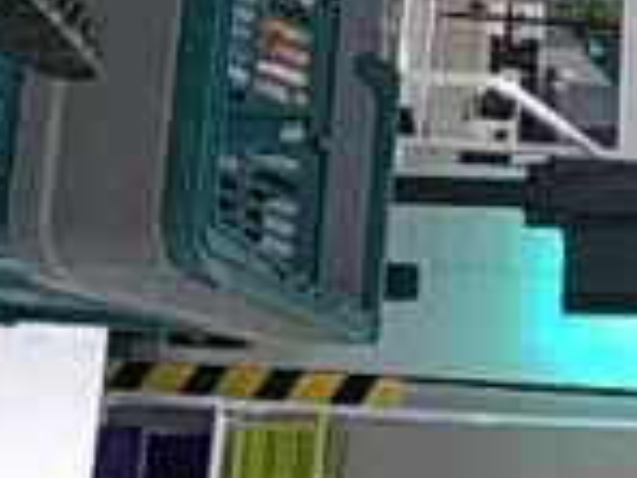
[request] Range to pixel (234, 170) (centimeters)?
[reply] 60
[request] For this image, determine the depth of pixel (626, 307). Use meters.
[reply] 1.59
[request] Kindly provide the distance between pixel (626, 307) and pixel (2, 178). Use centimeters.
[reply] 143
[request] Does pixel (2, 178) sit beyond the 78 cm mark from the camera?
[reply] No.
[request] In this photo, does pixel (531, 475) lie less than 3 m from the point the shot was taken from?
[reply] Yes.
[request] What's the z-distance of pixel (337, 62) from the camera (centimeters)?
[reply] 60
